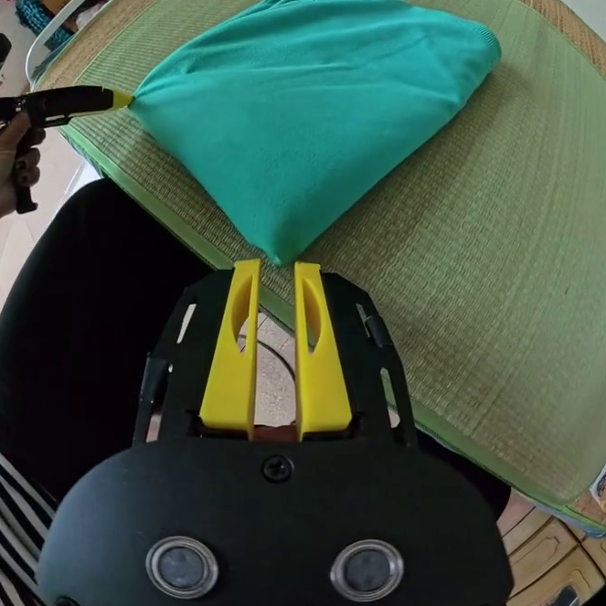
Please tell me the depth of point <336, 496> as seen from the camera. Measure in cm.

The depth is 4.5 centimeters.

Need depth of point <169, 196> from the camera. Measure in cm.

Depth: 17.9 centimeters.

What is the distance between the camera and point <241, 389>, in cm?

Its depth is about 6.8 centimeters.

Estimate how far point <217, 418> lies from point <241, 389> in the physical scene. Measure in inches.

Estimated: 0.4 inches.

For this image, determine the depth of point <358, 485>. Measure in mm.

Point <358, 485> sits about 47 millimeters away.

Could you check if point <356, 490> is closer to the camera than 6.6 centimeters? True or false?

true

